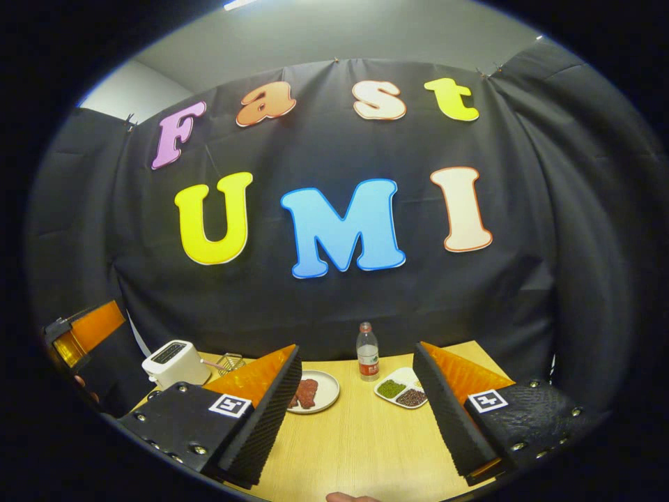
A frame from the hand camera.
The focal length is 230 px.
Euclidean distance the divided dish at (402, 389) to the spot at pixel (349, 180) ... 680 mm
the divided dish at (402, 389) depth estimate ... 465 mm
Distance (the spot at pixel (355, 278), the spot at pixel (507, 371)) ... 712 mm
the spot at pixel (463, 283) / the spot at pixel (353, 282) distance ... 347 mm
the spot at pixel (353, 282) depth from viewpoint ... 653 mm
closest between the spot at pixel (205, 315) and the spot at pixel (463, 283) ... the spot at pixel (463, 283)
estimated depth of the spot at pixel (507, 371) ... 509 mm
